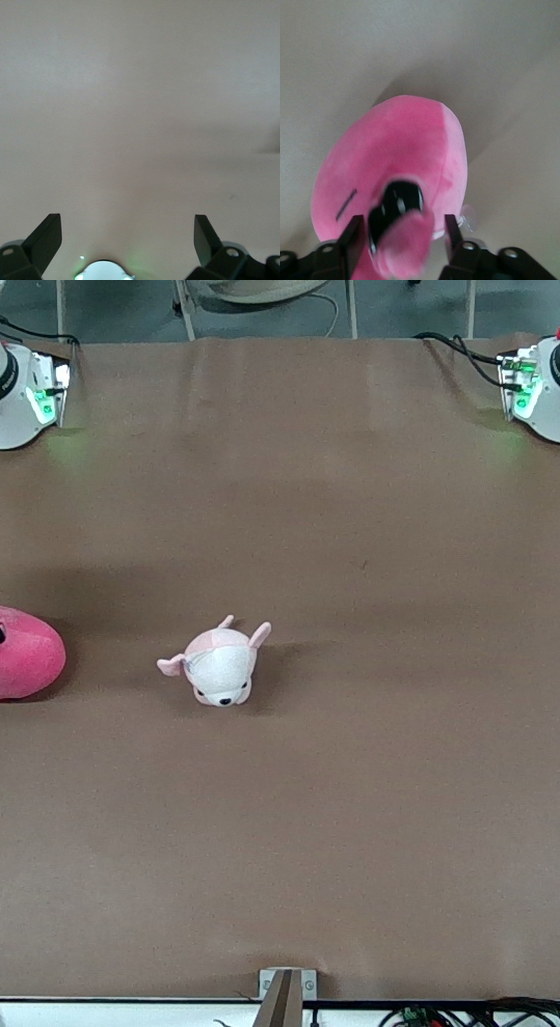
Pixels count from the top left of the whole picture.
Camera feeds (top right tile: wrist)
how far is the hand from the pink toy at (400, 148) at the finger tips 57 millimeters
